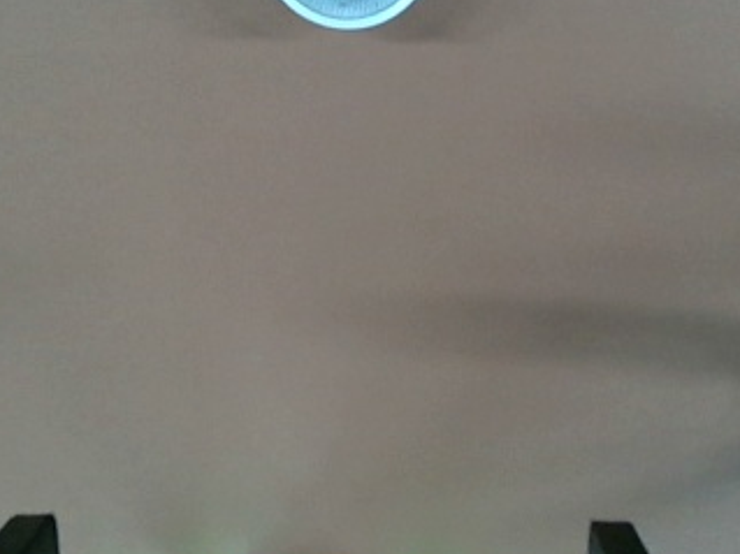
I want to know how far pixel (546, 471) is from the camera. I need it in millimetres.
Maybe 688 millimetres.
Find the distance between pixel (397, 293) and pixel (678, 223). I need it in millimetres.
About 197 millimetres apart.
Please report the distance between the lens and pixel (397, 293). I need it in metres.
Roughly 0.63 metres from the viewpoint.
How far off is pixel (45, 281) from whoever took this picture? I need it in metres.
Roughly 0.62 metres.
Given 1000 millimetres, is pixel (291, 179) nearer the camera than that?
yes
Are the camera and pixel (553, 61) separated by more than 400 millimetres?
yes
